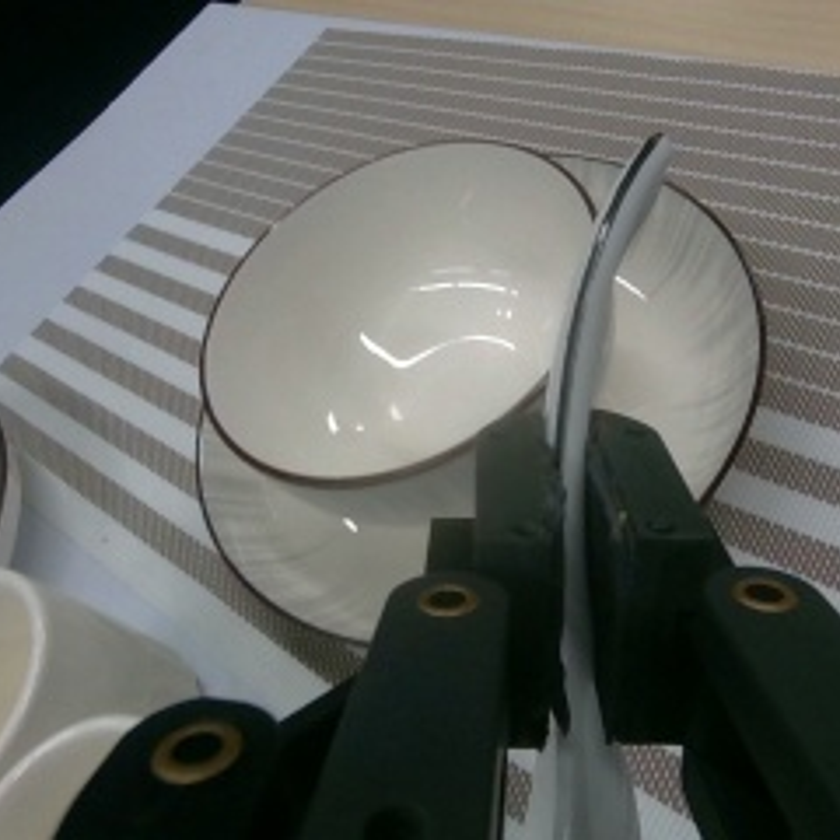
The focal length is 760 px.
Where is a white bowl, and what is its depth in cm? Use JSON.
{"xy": [383, 323], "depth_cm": 25.9}
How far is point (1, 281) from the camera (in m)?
0.410
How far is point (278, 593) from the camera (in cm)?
21.3
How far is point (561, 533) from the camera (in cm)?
9.1
